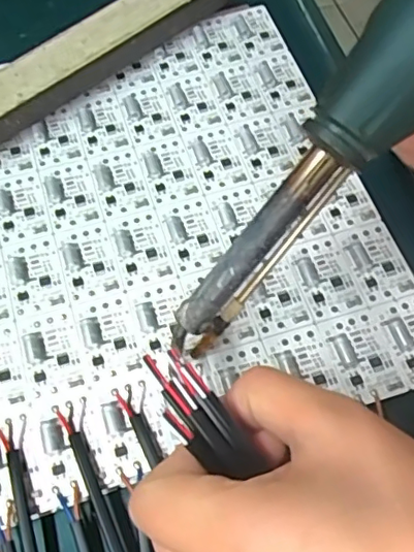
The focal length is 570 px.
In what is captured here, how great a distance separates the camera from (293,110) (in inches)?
12.40

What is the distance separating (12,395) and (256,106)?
0.640 ft

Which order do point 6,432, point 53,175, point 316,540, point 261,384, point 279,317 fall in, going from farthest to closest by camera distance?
1. point 53,175
2. point 279,317
3. point 6,432
4. point 261,384
5. point 316,540

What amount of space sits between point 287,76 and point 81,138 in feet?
0.391

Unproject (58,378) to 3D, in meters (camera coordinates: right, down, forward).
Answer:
(-0.064, 0.044, 0.242)

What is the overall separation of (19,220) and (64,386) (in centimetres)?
8.9

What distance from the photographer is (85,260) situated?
270 millimetres

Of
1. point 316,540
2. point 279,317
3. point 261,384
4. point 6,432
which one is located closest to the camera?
point 316,540

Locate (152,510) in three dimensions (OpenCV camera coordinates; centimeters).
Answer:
(-1.7, 7.2, 17.3)

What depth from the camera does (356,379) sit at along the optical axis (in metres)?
0.247

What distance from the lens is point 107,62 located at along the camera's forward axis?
0.308 meters

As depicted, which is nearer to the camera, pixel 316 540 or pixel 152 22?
pixel 316 540

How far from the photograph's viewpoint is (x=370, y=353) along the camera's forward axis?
0.252 meters

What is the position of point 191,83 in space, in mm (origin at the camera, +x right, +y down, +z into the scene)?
(-9, -108, 325)

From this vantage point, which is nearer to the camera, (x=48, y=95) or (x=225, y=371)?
(x=225, y=371)

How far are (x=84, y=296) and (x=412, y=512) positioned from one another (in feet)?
0.530

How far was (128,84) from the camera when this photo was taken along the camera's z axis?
32.2 cm

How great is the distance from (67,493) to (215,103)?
0.696 ft

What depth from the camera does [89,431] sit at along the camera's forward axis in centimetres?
23.2

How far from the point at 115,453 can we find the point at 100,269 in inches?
3.38

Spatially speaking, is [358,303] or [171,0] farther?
[171,0]

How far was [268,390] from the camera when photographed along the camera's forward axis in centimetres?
20.0

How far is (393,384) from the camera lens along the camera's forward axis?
0.246m
